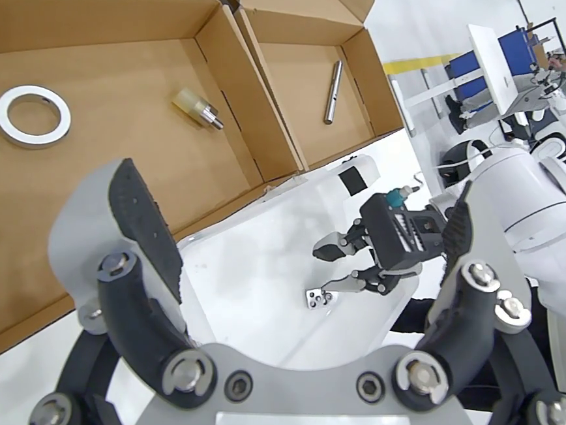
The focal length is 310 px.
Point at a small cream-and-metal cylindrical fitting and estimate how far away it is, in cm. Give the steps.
Position in the image: (198, 108)
Edges: (178, 92), (222, 128)
Apparent span = √((222 − 178)² + (128 − 92)²) = 57 px
True span ≈ 6.0 cm
Distance from the camera = focal length × true span ÷ apparent span = 310 × 6.0 ÷ 57 = 32.6 cm
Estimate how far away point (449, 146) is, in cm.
265.0
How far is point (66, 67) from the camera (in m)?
0.276
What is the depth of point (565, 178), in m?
0.312
